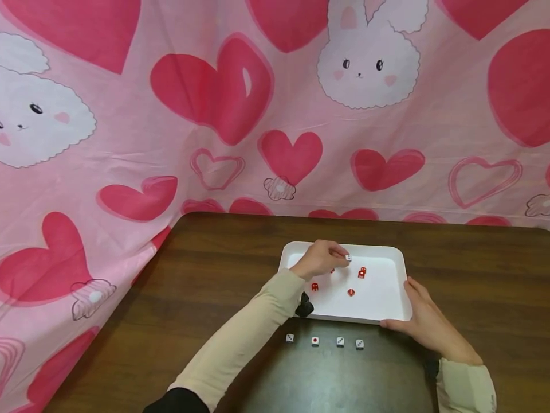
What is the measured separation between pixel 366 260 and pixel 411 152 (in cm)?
27.9

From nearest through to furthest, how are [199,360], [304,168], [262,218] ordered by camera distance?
[199,360]
[304,168]
[262,218]

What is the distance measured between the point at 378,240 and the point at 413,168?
20.3 cm

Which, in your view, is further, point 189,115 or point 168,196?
point 168,196

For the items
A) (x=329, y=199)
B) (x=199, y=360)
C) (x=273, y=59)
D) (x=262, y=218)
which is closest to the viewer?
(x=199, y=360)

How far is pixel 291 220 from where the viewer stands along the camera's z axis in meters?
0.745

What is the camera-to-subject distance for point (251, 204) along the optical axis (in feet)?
2.479

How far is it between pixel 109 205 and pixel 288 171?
376 millimetres

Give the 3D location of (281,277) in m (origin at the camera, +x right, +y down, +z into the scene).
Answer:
(0.011, 0.129, 0.437)

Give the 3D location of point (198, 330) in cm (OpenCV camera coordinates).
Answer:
(-15.0, 27.1, 54.6)

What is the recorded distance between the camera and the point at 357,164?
56.4 cm

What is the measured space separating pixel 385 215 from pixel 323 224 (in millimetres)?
166

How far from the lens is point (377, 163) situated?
55.3cm

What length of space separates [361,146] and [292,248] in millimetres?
293

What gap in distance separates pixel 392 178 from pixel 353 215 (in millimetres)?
169

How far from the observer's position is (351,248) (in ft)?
1.984

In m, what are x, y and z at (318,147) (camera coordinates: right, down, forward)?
(0.094, -0.141, 0.567)

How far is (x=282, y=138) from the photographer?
58.9 centimetres

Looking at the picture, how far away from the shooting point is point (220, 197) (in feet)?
2.512

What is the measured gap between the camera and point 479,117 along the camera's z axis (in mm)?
446

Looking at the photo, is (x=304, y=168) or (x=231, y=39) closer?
(x=231, y=39)

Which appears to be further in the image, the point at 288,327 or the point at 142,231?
the point at 142,231

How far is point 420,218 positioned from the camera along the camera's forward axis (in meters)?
0.649
